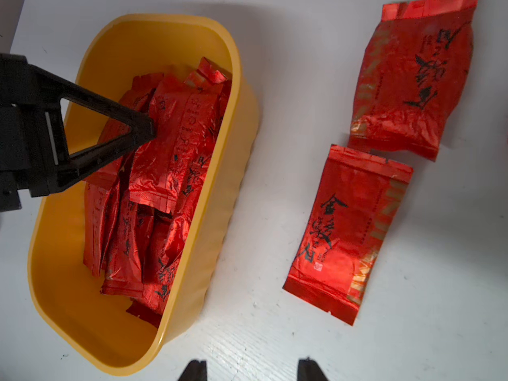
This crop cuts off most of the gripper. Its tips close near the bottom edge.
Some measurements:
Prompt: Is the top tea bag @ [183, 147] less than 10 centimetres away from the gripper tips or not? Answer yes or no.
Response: No.

